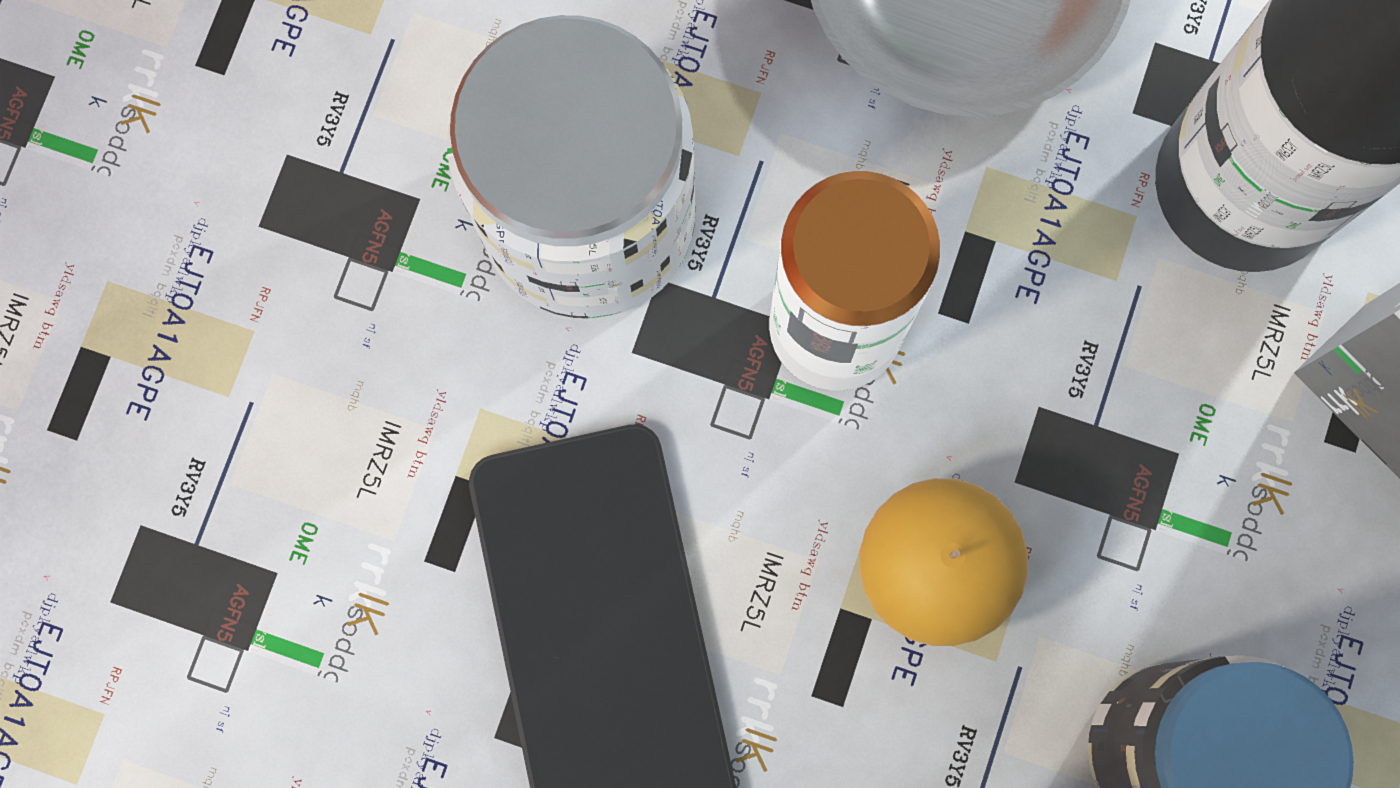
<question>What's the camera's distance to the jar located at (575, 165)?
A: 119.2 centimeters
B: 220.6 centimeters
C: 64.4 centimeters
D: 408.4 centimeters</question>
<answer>C: 64.4 centimeters</answer>
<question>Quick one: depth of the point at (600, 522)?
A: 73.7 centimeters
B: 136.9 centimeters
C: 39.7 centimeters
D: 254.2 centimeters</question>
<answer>A: 73.7 centimeters</answer>
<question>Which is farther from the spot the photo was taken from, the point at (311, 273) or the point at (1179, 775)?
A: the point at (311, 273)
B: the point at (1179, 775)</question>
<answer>A: the point at (311, 273)</answer>
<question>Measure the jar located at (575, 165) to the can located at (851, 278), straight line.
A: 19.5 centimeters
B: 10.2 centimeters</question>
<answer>B: 10.2 centimeters</answer>
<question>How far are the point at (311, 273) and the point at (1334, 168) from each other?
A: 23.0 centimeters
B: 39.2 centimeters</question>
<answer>B: 39.2 centimeters</answer>
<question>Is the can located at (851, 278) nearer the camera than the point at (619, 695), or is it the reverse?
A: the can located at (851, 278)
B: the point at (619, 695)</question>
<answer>A: the can located at (851, 278)</answer>
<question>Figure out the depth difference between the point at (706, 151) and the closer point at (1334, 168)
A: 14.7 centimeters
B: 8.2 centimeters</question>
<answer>A: 14.7 centimeters</answer>
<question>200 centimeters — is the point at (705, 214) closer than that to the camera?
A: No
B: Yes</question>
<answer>B: Yes</answer>
